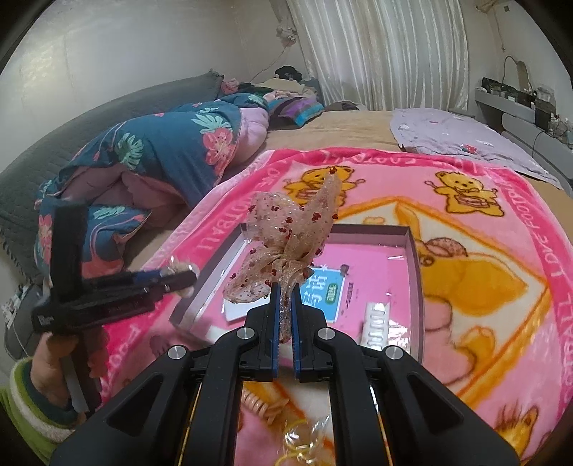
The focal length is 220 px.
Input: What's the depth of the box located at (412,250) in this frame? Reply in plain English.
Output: 27 centimeters or so.
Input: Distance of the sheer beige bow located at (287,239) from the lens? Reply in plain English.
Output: I'd say 14 centimeters.
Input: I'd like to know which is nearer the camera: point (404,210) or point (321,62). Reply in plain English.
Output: It looks like point (404,210) is nearer.
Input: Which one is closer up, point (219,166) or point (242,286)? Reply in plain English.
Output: The nearer one is point (242,286).
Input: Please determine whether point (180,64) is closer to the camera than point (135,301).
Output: no
